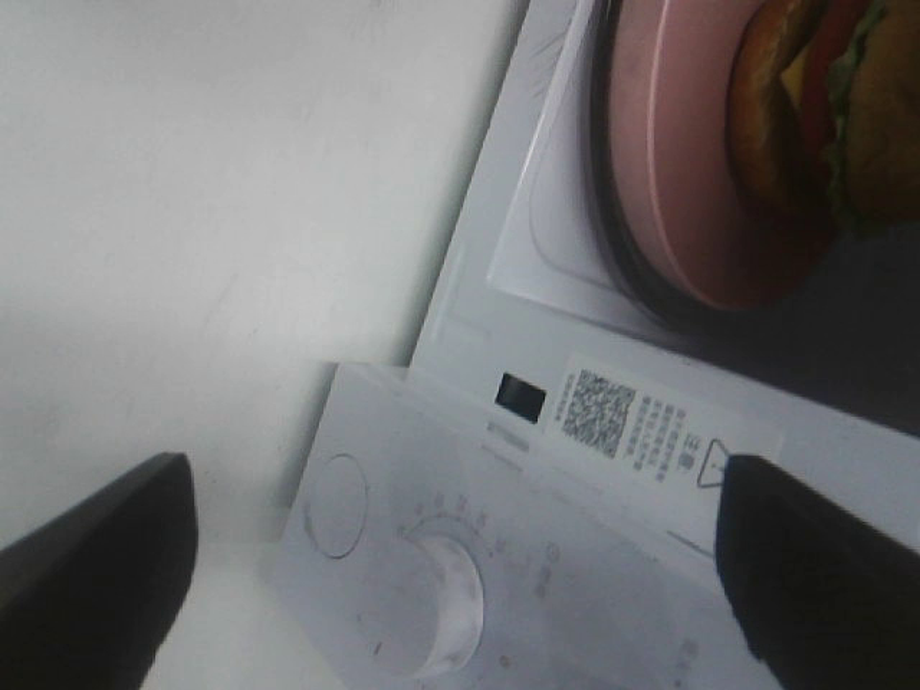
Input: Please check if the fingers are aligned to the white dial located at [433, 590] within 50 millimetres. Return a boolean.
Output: False
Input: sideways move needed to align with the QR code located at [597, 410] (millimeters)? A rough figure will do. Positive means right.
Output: +39
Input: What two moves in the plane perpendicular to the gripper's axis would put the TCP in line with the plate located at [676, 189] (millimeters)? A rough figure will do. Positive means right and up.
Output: +100, +12
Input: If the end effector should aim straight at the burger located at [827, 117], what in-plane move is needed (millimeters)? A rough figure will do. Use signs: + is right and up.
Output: +151, +44
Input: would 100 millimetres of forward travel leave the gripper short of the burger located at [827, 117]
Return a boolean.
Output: True
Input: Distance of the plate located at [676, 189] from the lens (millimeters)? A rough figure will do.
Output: 319
